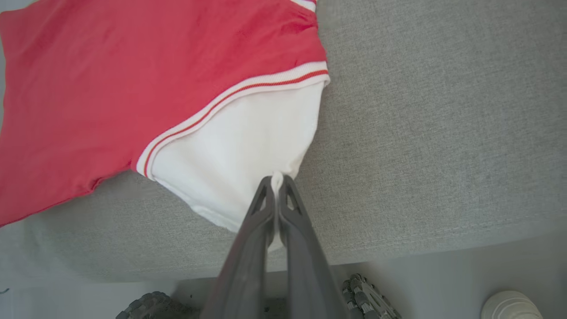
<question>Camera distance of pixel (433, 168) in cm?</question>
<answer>16.6</answer>
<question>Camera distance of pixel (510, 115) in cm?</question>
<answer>14.9</answer>
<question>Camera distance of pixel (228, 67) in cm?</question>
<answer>17.7</answer>
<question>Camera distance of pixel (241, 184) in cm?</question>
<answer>14.6</answer>
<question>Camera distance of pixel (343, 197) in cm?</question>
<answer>18.1</answer>
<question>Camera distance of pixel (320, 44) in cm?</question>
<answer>16.3</answer>
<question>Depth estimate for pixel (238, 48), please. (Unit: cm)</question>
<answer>17.6</answer>
